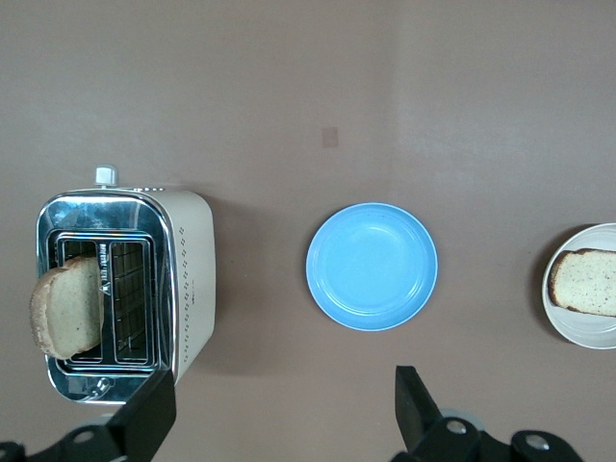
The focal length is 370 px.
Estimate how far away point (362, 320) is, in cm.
58.4
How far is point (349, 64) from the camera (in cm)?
54.7
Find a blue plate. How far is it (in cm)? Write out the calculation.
Location: (372, 266)
Edges: (313, 237), (431, 296)
Size in pixels = √((431 − 313)² + (296 − 237)²) = 132 px
True size ≈ 20.2 cm
Distance from the camera = focal length × true size / size in pixels = 370 × 20.2 / 132 = 56.6 cm
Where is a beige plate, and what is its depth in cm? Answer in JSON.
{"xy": [577, 322], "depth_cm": 58.3}
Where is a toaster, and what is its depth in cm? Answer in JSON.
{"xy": [130, 290], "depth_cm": 43.6}
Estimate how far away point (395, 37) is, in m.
0.541
